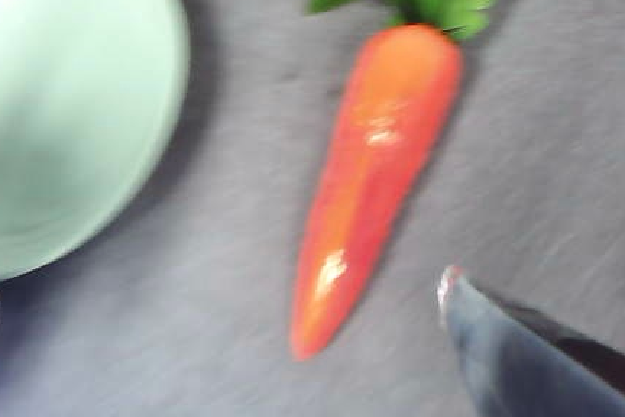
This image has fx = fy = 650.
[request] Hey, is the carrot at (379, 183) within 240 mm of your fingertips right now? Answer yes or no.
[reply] Yes.
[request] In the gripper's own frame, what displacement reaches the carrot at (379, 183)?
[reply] 63 mm to the right, 31 mm down, 125 mm forward.
